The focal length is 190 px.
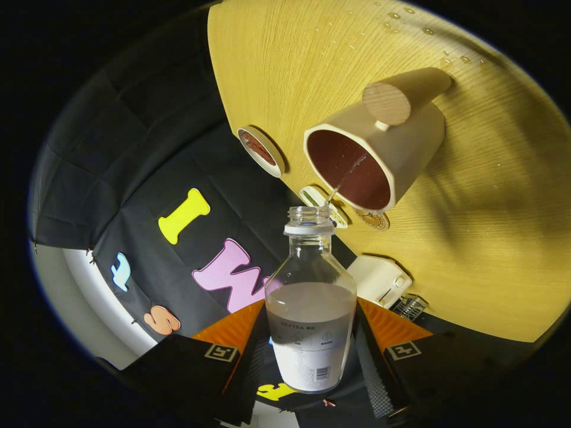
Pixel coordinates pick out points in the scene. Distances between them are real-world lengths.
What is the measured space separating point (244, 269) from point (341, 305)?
29.47 inches

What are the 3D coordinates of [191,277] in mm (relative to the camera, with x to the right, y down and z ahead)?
(-448, 324, 785)

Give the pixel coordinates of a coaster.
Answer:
(262, 151)

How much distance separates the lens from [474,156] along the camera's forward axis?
0.315ft

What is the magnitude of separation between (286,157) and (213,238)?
0.540 meters

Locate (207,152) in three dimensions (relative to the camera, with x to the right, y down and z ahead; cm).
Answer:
(-41.3, -36.2, 90.8)

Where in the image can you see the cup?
[371, 157]

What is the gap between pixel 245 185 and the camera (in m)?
0.855

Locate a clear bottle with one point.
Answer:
(310, 308)

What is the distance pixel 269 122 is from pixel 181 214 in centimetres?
69.2

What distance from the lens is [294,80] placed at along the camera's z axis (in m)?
0.212

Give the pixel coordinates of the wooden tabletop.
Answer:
(493, 226)

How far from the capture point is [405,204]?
0.243 meters

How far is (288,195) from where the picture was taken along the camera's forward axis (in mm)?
835

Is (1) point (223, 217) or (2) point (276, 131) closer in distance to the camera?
(2) point (276, 131)

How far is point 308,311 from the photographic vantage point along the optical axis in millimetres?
89

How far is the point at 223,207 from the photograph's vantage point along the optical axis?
33.02 inches

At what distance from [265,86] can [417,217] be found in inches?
13.97

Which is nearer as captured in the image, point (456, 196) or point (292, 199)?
point (456, 196)

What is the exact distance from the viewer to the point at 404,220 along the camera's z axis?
27.0 cm
